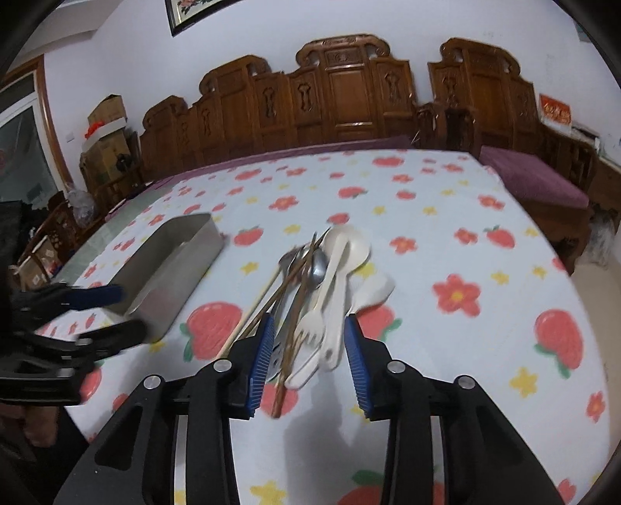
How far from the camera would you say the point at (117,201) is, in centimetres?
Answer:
Its depth is about 142.9 centimetres.
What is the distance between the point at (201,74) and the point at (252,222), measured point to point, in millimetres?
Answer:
About 1566 millimetres apart.
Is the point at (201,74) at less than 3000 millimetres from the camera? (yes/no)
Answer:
yes
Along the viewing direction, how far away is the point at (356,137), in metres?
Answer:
Depth: 1.142 metres.
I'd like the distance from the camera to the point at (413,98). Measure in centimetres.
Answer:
That's 94.6 centimetres.
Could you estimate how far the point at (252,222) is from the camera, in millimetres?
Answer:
Estimated at 406 millimetres.
